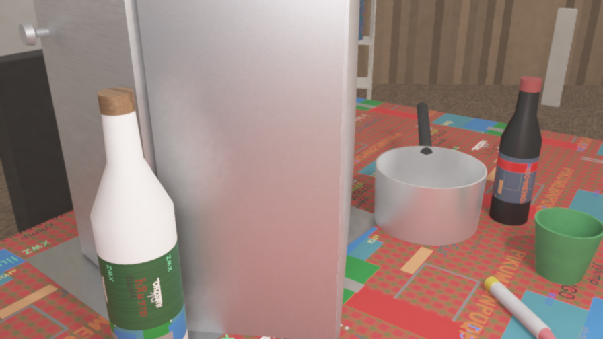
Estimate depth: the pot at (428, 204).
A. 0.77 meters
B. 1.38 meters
A
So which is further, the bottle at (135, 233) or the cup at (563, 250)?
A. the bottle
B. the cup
B
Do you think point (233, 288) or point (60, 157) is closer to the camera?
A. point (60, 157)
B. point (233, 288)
B
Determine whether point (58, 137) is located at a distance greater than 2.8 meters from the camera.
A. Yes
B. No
B
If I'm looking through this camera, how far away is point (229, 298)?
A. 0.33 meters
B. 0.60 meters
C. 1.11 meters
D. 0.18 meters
B
